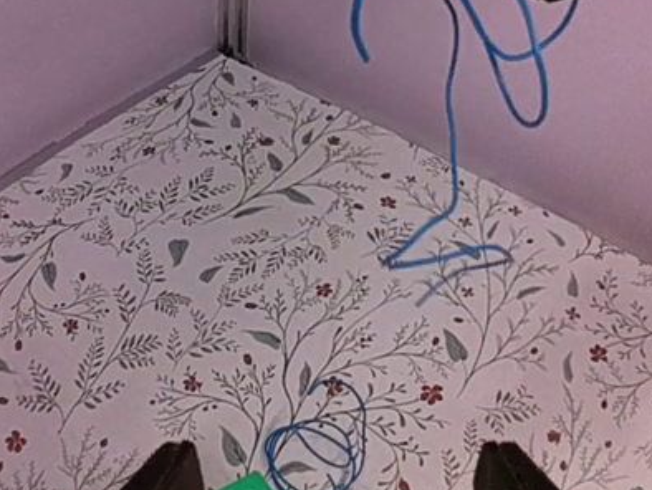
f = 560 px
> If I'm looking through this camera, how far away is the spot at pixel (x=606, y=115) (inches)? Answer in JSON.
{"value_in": 20.7}
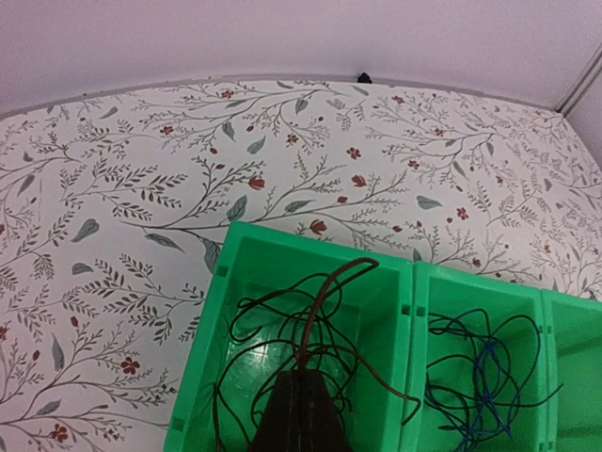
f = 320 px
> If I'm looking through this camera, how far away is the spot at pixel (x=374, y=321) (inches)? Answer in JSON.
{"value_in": 8.4}
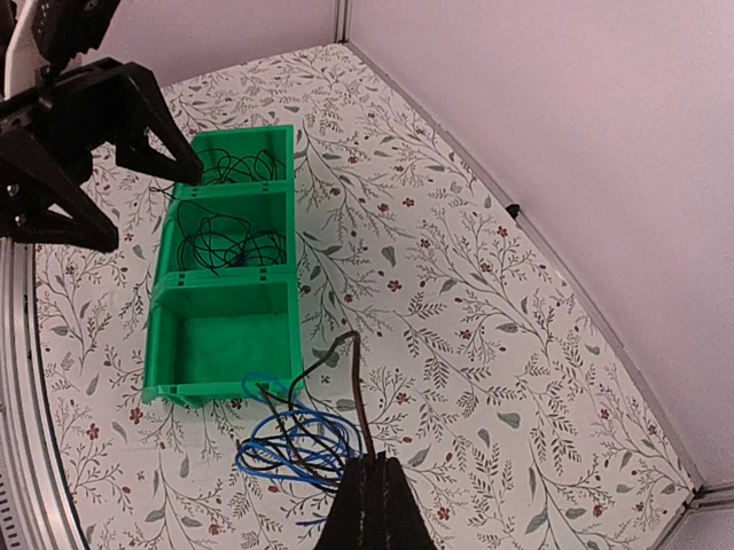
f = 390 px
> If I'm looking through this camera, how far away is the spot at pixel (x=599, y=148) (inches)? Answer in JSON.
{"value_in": 16.6}
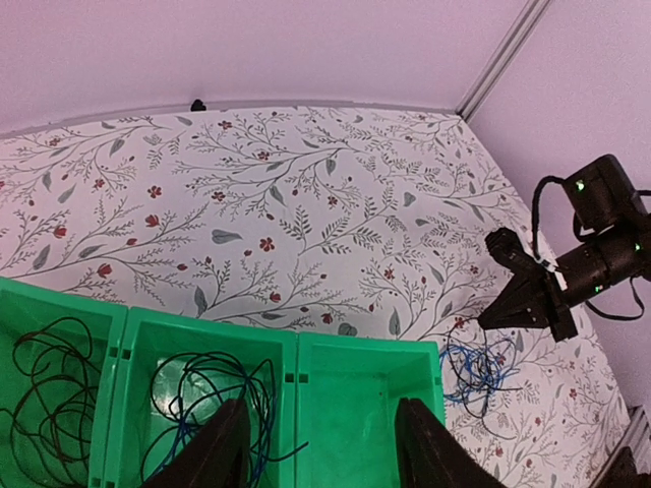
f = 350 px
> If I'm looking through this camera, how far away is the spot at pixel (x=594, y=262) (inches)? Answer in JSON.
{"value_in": 10.4}
